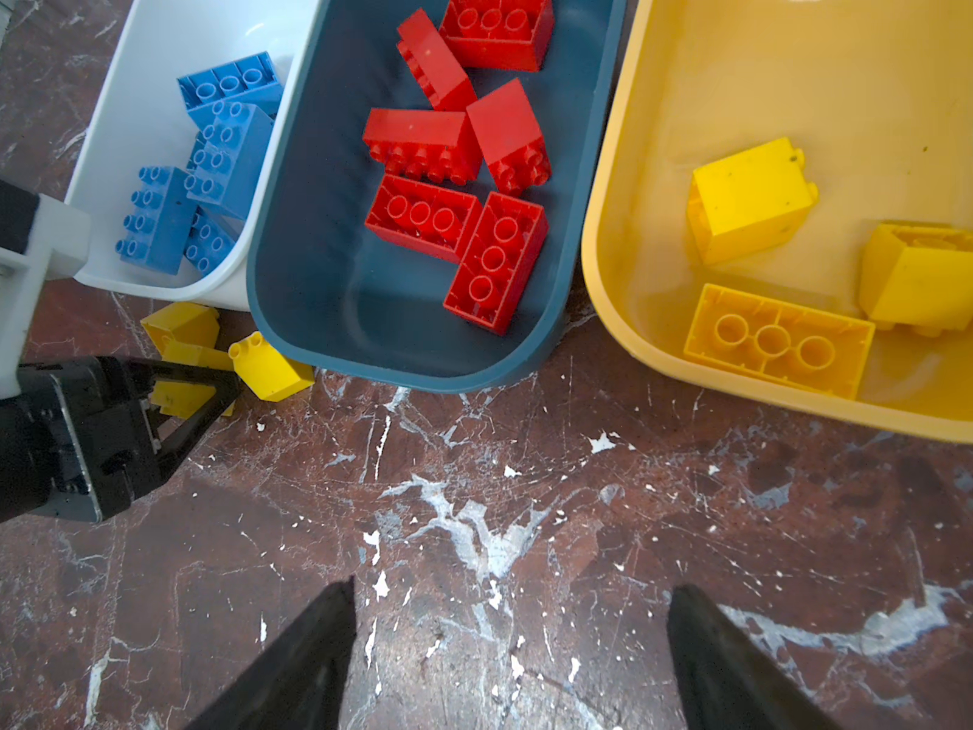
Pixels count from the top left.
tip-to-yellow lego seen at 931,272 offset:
right 164 millimetres, then up 48 millimetres, then forward 96 millimetres
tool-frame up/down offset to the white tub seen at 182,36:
up 156 millimetres
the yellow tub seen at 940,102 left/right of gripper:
right
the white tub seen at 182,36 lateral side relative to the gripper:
left
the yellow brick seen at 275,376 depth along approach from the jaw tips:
155 millimetres
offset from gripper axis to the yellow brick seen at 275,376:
left 141 millimetres, then down 27 millimetres
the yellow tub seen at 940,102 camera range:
189 millimetres
